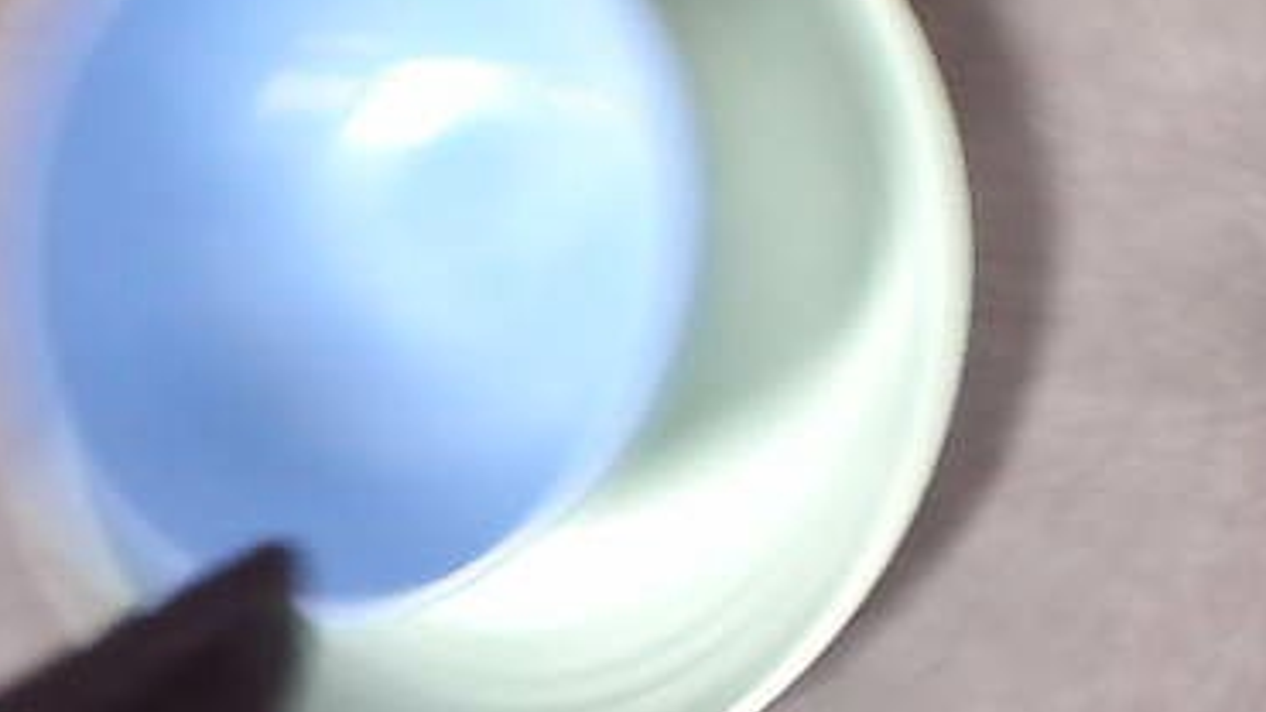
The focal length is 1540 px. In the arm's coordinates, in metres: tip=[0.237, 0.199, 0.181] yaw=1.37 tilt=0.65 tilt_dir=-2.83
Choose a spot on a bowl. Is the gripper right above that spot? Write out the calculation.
Bowl: pixel (343, 224)
Going straight down, the gripper lands at: (1148, 546)
Gap right in the picture ~ -0.155 m
Gap up in the picture ~ 0.061 m
Picture right, in the arm's axes = (cos(yaw), sin(yaw)) = (cos(1.37), sin(1.37)) = (0.199, 0.980)
Picture up, in the arm's axes = (-sin(yaw), cos(yaw)) = (-0.980, 0.199)
Move = gap right * picture right + gap up * picture up = -0.155 * (0.199, 0.980) + 0.061 * (-0.980, 0.199) = (-0.091, -0.140) m
Goal = tip + move = (0.237, 0.199) + (-0.091, -0.140) = (0.146, 0.059) m
Distance to move = sqrt((-0.091)**2 + (-0.140)**2) = 0.167 m
Lined up (within 0.02 m)? 0.167 >= 0.02, so no
